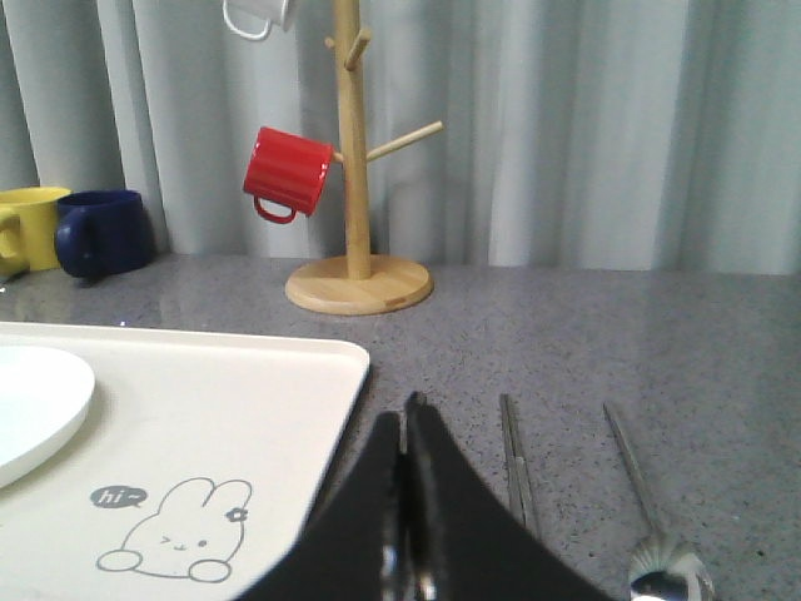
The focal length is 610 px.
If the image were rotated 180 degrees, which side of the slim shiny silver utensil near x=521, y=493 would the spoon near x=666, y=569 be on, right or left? left
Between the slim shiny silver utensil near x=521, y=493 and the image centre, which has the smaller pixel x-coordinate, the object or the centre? the centre
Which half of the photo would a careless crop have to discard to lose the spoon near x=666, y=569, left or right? right
